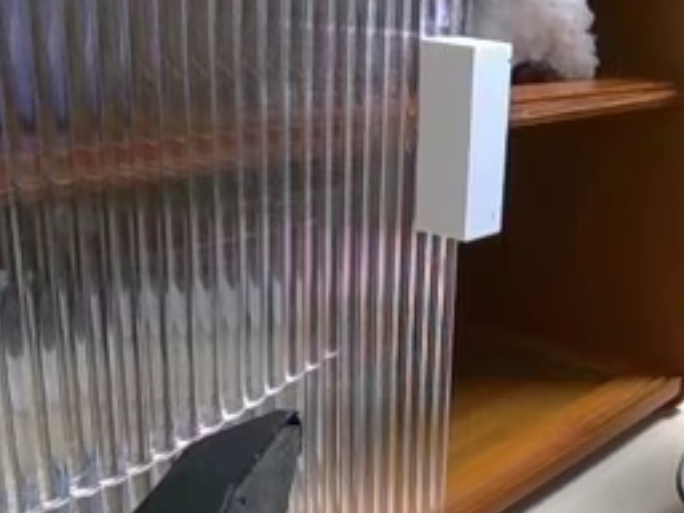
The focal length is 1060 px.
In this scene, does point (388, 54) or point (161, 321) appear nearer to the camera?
point (161, 321)

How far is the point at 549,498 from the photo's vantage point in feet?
1.418

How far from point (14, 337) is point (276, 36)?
96mm

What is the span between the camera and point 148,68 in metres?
0.248

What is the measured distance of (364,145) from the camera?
0.999 feet

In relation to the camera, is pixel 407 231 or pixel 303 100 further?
pixel 407 231

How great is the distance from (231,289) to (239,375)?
0.94 inches

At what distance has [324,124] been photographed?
0.957ft

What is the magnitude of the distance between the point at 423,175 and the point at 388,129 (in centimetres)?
1.9

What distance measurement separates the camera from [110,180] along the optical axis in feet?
0.806

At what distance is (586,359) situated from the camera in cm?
53.5

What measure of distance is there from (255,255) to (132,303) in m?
0.039

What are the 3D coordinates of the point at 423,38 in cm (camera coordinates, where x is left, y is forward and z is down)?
(-2.4, 31.2, -6.2)

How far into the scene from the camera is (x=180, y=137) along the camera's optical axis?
25.8 cm

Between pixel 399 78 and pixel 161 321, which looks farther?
pixel 399 78

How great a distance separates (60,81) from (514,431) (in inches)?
10.88

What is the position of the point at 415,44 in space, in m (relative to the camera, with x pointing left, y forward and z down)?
(-0.022, 0.311, -0.060)

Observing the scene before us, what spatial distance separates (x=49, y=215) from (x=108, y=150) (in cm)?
1.9

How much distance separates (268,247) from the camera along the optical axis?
0.936ft

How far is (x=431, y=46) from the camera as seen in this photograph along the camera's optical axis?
31.1 centimetres

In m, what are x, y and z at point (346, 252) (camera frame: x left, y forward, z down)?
(-0.002, 0.307, -0.001)
